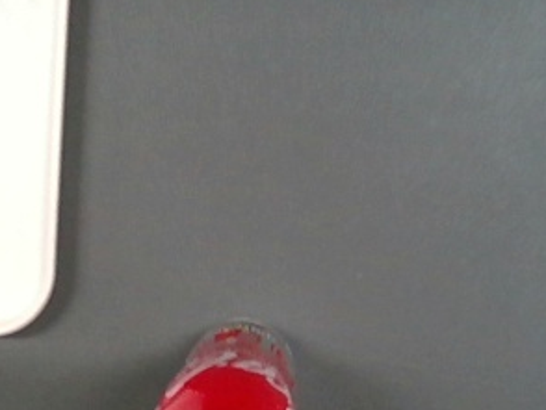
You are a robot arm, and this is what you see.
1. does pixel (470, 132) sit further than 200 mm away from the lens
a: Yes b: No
a
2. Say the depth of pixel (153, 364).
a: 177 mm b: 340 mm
b
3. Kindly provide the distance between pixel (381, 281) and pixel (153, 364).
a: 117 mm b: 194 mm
a
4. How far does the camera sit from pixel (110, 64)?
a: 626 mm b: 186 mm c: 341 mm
c
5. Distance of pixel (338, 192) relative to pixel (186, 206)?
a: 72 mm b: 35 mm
a
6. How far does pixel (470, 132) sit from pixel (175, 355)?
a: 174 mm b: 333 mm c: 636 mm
a
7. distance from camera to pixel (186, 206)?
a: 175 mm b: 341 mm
b
